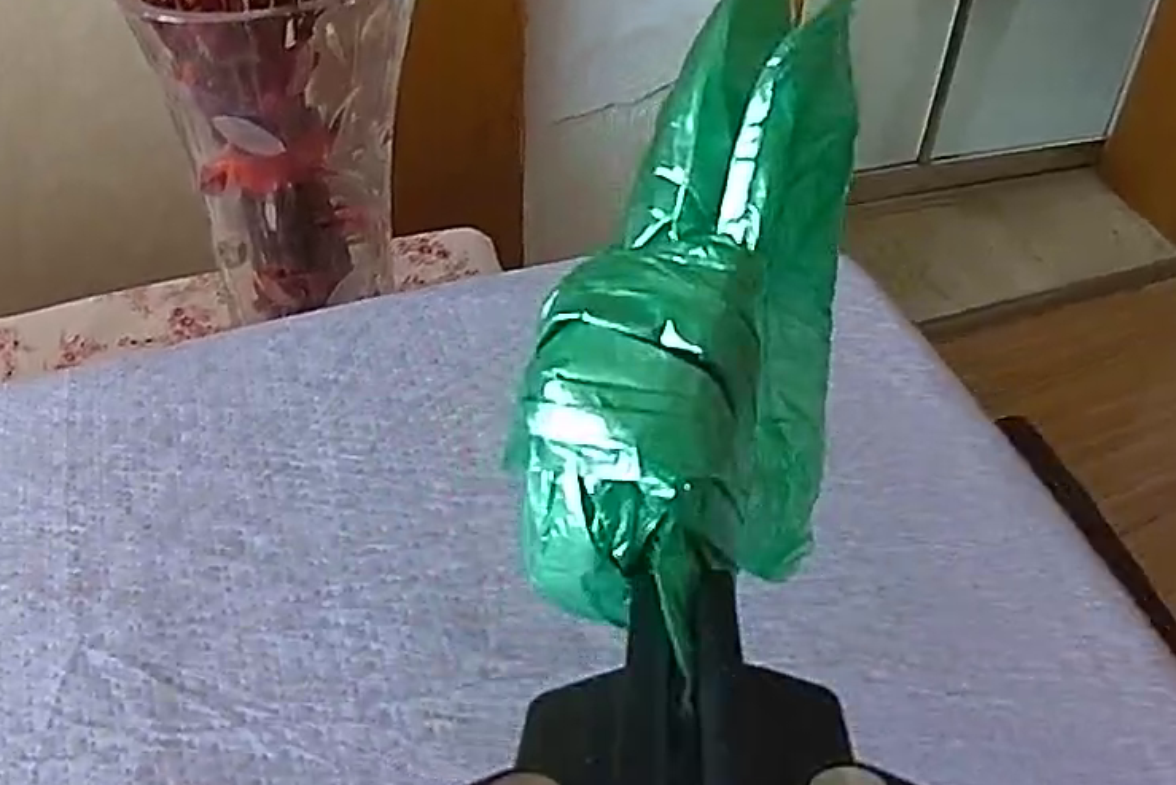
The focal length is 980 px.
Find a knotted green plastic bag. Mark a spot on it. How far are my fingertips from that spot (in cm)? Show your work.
Where the fingertips would meet: pixel (677, 622), depth ≈ 13.1 cm
Knotted green plastic bag: pixel (672, 400), depth ≈ 11.7 cm
Forward = object depth - fingertip depth = 11.7 - 13.1 = -1.4 cm
Right of the fingertips ≈ -0.1 cm
Down from the fingertips ≈ -3.1 cm
Distance = sqrt(forward^2 + right^2 + down^2) = sqrt((-1.4)^2 + (-0.1)^2 + (-3.1)^2) = 3.4 cm
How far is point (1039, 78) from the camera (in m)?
1.480
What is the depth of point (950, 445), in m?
0.240
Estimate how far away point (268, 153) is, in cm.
37.7
